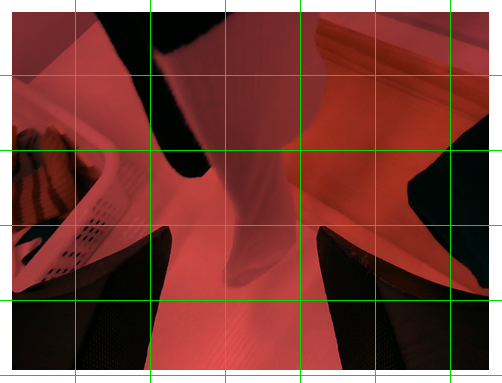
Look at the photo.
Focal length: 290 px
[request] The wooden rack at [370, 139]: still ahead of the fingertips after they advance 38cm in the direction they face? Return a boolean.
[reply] False
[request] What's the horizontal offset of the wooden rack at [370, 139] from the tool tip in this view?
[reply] About 15.2cm right.
